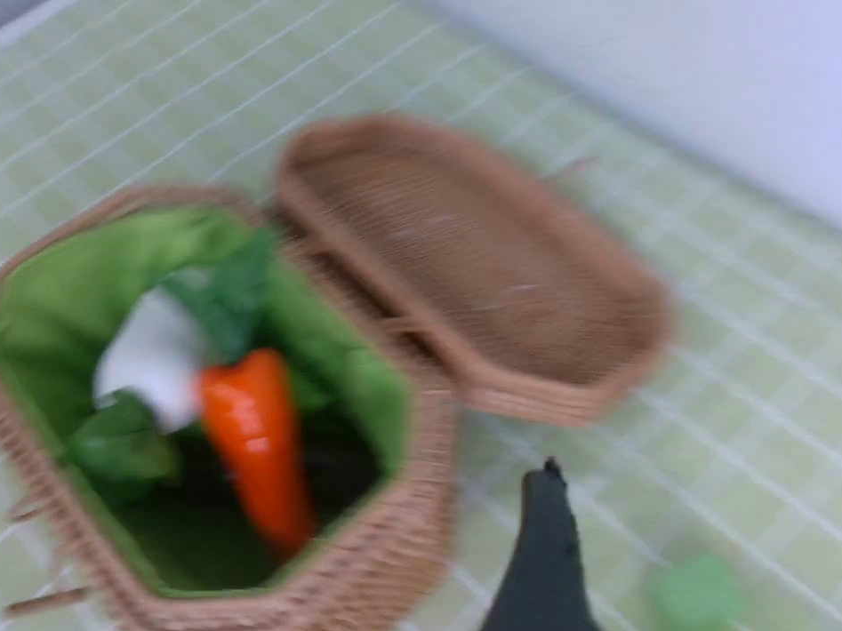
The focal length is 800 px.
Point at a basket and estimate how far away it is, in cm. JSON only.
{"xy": [396, 192], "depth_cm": 60.8}
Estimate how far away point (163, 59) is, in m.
0.798
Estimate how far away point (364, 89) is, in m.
0.738
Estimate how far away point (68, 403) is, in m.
0.477
